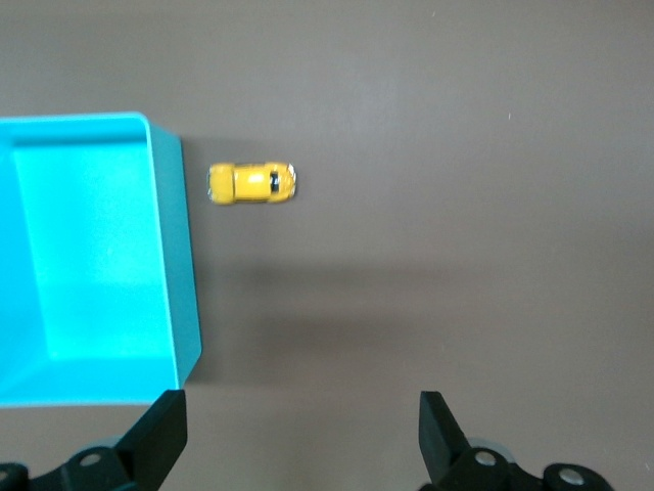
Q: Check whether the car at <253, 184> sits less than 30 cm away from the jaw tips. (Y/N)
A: N
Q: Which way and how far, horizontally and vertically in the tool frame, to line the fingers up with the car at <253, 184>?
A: 8.3 cm to the left and 11.3 cm up
